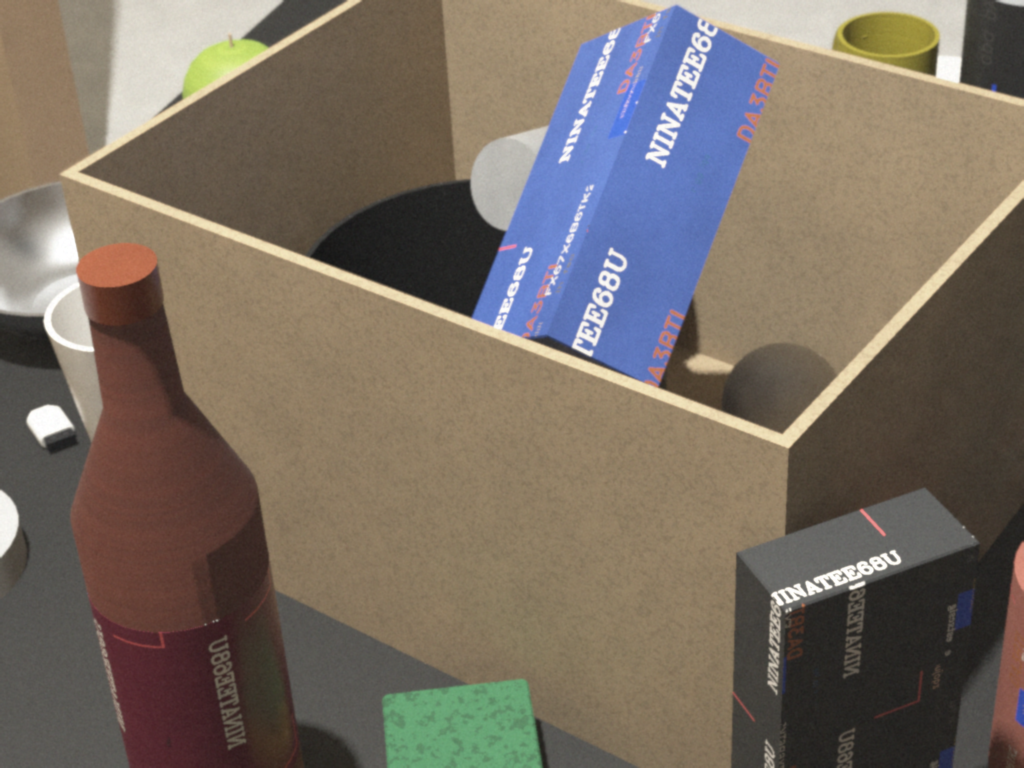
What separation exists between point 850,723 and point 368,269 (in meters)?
0.447

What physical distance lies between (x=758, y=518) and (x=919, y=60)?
576 mm

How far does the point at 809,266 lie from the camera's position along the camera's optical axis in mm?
1086

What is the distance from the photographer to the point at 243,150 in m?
1.044

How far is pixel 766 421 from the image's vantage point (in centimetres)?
104.5

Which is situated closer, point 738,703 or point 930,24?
point 738,703

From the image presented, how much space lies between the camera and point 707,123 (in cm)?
88.8

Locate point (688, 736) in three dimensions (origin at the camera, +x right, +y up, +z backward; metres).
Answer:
(0.079, -0.158, -0.880)

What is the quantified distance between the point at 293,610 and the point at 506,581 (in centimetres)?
15.9

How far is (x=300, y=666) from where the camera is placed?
97.9cm

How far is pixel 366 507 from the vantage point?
93.7 centimetres

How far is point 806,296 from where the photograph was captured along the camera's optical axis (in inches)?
43.25

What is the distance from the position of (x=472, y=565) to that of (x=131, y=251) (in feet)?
0.834

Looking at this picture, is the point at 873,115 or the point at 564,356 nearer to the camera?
the point at 564,356

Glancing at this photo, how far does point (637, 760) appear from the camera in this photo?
0.913 metres

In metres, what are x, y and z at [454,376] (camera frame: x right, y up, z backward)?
(-0.025, 0.003, -0.847)

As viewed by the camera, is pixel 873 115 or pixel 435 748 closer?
pixel 435 748
